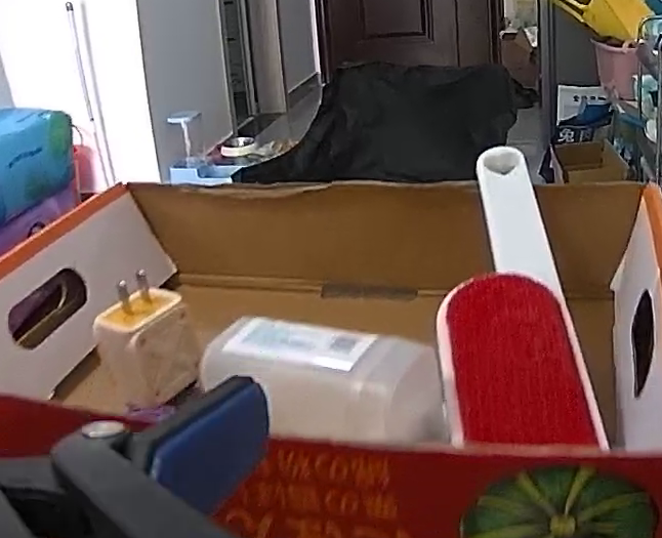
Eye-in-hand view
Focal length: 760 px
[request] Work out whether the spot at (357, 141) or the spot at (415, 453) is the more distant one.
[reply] The spot at (357, 141)
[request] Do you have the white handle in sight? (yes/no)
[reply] Yes
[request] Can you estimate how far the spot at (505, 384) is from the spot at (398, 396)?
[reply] 4.4 cm
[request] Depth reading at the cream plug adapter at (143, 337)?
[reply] 33.8 cm
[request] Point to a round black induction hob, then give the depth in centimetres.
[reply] Not visible
